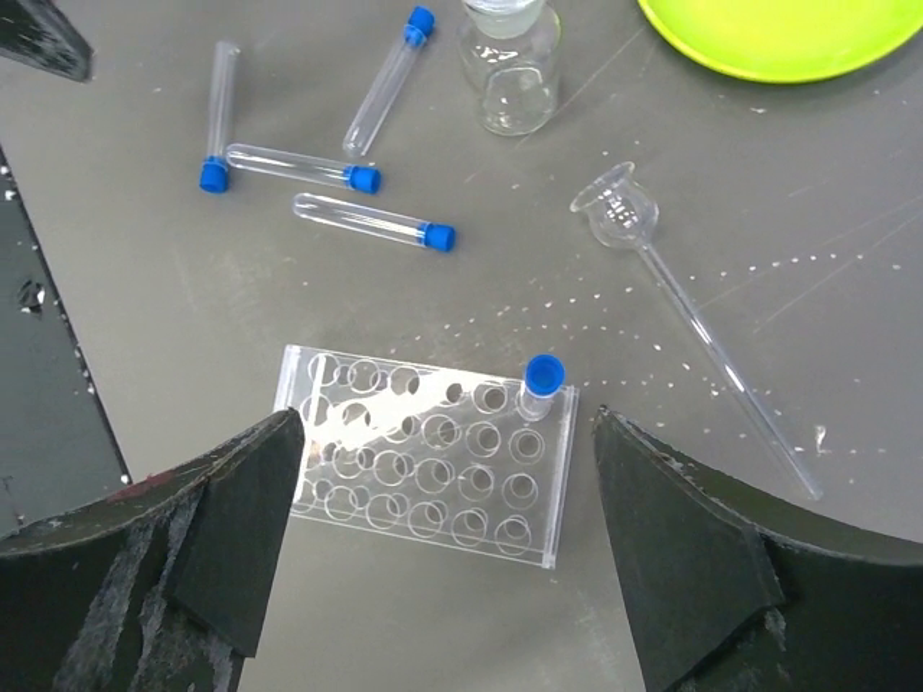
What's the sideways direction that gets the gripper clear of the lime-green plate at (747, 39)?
left
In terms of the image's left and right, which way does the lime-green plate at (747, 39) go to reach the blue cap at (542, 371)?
left
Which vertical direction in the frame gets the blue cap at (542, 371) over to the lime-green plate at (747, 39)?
up
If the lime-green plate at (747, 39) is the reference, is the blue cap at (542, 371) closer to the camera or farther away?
closer
